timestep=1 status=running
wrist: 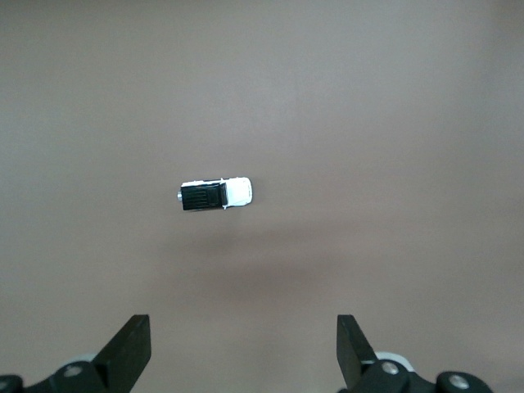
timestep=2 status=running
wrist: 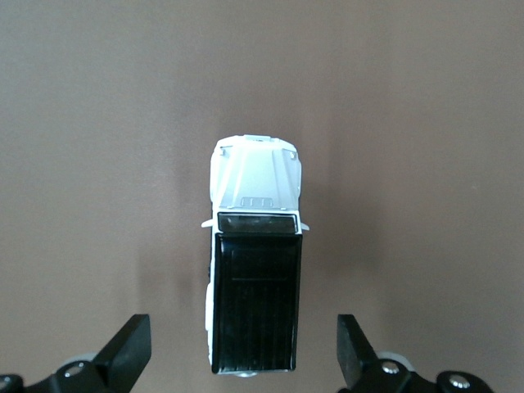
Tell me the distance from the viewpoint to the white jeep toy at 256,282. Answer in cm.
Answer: 15.3 centimetres
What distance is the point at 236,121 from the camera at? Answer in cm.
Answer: 19.6 centimetres
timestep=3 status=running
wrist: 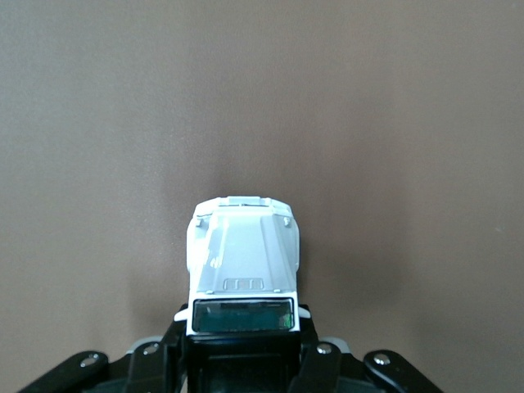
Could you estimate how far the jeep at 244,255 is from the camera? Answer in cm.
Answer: 13.4 centimetres
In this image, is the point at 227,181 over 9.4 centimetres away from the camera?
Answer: yes
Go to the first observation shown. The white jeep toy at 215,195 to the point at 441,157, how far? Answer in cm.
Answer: 42.2 centimetres
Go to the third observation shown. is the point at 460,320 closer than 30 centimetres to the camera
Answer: yes
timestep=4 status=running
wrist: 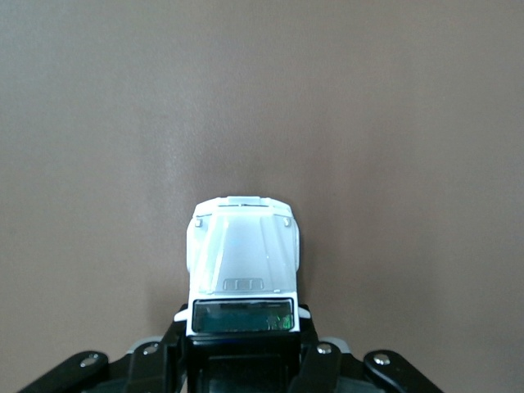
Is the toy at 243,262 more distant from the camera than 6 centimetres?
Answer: yes
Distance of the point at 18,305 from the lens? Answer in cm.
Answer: 16.3 centimetres
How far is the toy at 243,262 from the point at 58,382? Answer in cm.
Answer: 7.2 centimetres
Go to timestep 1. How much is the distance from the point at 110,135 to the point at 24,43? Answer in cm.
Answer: 22.0 centimetres
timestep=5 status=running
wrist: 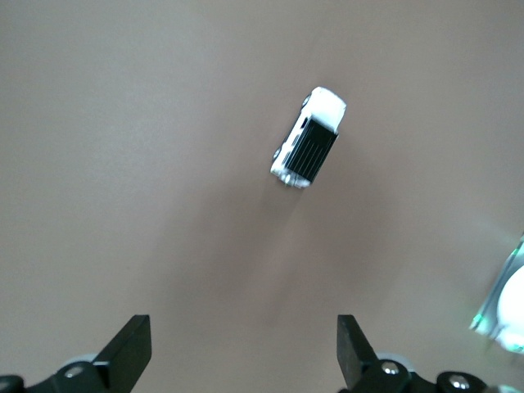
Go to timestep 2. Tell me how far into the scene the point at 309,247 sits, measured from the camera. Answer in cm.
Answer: 20.7 centimetres
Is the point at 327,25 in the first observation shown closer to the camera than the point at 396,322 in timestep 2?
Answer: no
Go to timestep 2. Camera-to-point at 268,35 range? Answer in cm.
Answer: 19.5 centimetres
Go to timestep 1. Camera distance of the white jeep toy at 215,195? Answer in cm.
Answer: 55.8 centimetres
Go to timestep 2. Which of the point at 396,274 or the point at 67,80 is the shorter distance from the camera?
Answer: the point at 67,80
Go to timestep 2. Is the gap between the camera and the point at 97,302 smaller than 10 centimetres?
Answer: no
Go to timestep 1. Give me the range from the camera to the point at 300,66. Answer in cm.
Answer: 56.8 centimetres
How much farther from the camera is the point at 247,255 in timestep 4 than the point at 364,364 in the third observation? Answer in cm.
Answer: 2.8 centimetres
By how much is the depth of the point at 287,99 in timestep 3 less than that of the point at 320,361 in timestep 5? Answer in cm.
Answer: 30.7 centimetres
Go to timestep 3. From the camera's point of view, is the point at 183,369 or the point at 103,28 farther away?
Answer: the point at 103,28
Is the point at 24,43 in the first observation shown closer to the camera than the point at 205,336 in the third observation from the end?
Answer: no
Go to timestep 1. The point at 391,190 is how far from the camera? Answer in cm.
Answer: 59.7 centimetres
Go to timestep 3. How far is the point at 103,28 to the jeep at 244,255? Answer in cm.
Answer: 13.3 centimetres
